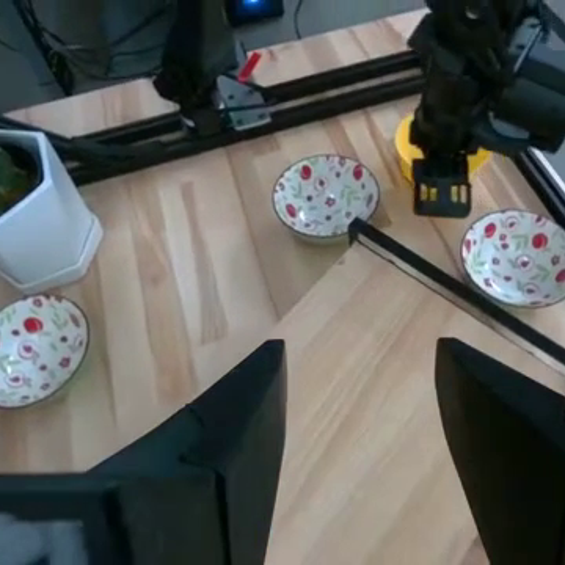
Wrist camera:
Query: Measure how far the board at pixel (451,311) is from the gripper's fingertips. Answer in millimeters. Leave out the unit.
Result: 300
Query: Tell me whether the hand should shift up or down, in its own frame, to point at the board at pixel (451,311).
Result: down
